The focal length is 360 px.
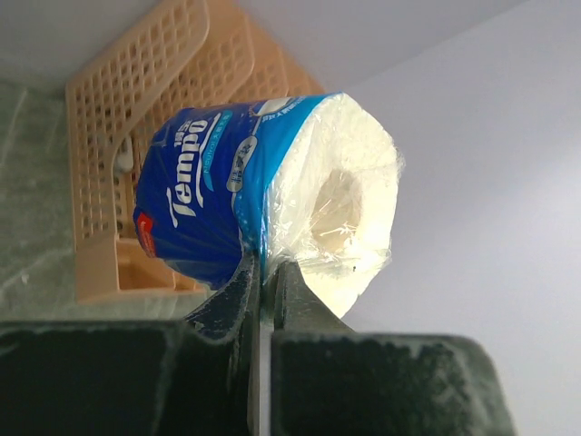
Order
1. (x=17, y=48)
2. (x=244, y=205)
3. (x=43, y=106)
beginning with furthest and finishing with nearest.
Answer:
(x=43, y=106) → (x=17, y=48) → (x=244, y=205)

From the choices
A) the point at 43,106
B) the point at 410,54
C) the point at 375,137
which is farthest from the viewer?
the point at 410,54

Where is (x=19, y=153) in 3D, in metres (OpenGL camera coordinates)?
(-0.334, 0.082, -0.435)

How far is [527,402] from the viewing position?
1.589ft

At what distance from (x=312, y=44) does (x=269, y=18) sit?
0.089 m

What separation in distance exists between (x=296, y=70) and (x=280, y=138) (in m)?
0.469

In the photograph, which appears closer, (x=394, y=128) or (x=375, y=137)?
(x=375, y=137)

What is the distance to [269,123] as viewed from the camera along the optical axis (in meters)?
0.139

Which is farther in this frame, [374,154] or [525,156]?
[525,156]

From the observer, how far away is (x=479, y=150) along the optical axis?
0.536 metres

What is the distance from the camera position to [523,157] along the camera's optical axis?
0.507m

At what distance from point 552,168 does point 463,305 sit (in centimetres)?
23.0

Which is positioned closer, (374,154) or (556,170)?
(374,154)

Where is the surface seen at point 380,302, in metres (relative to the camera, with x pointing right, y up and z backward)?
(0.153, -0.137, -0.595)

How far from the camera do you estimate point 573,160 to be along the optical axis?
1.557 ft

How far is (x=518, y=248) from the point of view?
50.2cm

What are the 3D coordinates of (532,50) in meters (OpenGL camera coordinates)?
(0.351, 0.245, -0.507)

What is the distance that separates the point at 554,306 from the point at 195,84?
578mm

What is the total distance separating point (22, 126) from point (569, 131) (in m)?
0.722

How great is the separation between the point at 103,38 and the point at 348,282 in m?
0.465

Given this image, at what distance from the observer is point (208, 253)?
15.4cm

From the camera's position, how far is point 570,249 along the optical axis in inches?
18.52

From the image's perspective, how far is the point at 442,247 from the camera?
1.819ft
